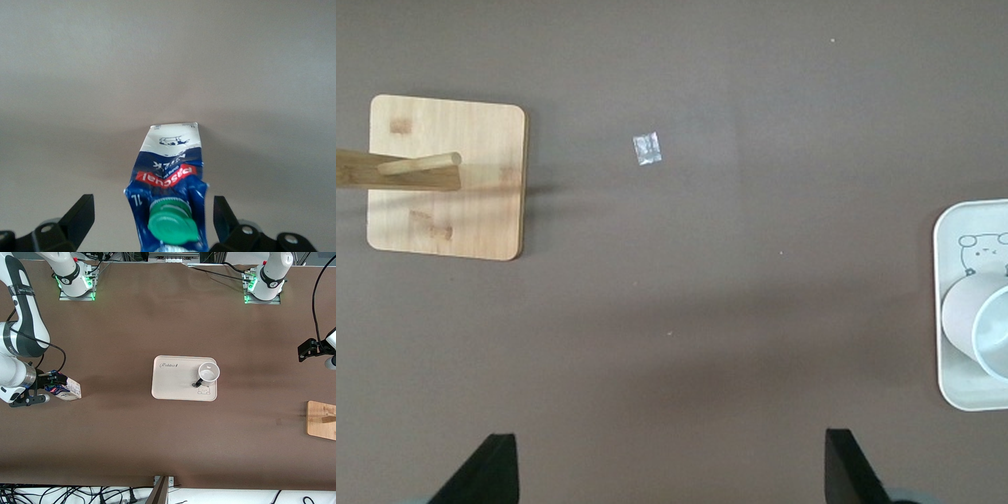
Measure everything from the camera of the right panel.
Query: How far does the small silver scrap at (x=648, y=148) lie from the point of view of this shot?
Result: 53.8 centimetres
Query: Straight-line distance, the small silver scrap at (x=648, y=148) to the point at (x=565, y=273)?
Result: 15.8 centimetres
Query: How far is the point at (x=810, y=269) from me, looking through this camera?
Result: 53.4 centimetres
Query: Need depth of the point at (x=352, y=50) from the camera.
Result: 55.7 centimetres
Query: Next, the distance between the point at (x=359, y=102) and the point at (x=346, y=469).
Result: 40.2 centimetres
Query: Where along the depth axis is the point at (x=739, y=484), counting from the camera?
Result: 56.3 centimetres
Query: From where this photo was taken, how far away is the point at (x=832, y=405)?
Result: 54.5 centimetres
